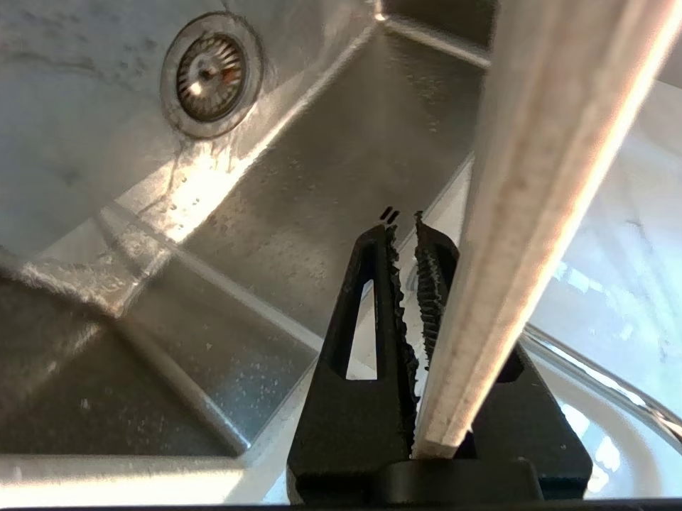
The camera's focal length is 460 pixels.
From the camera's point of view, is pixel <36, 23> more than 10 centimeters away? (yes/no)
yes
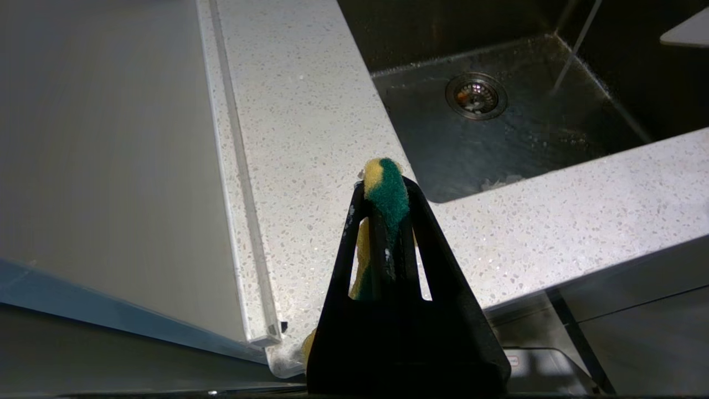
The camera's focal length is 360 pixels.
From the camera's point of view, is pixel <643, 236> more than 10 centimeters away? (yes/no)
yes
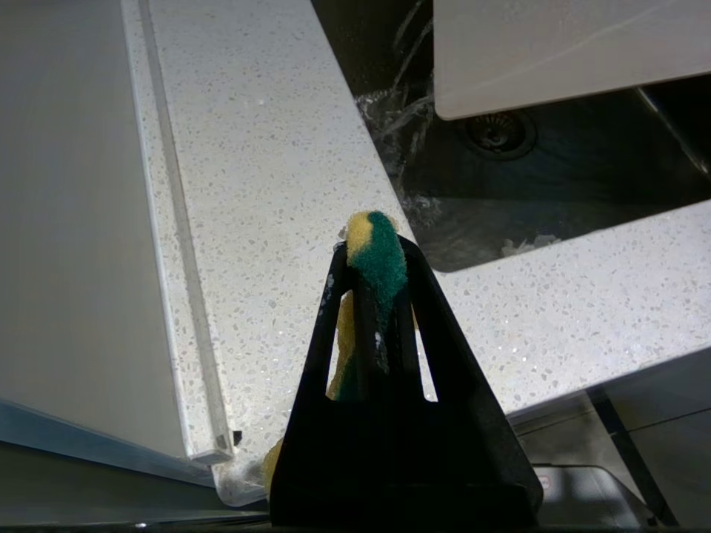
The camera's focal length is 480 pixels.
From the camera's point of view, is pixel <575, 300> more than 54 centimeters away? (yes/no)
no
